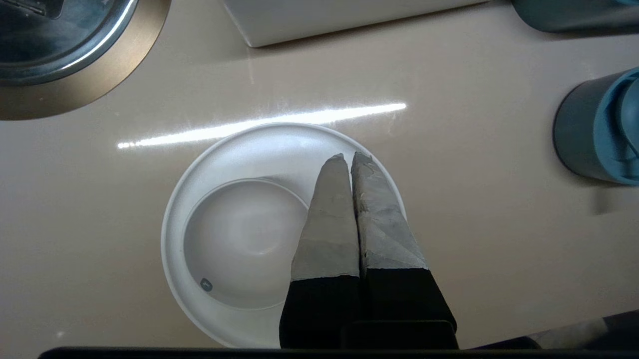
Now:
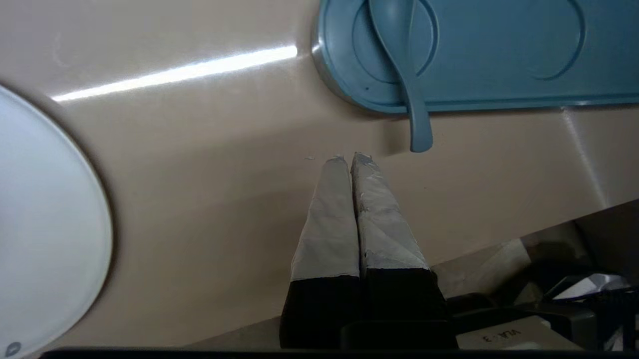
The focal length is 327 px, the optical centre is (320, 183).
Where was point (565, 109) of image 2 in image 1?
out of view
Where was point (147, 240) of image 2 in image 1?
hidden
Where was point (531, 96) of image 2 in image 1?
out of view
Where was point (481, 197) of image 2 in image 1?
out of view
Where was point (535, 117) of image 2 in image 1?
out of view
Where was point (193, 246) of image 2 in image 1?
[437, 268]
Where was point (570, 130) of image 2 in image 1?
out of view
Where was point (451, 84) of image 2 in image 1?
out of view
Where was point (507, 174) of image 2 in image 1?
out of view
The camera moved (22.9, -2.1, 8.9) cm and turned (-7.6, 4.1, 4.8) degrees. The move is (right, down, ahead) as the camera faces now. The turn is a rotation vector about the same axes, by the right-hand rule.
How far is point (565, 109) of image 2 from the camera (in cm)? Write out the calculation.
In image 1: out of view, so can't triangulate
Depth by eye ≈ 35.5 cm
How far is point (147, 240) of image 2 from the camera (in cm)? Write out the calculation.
In image 1: hidden, so can't triangulate
Depth by eye ≈ 29.0 cm
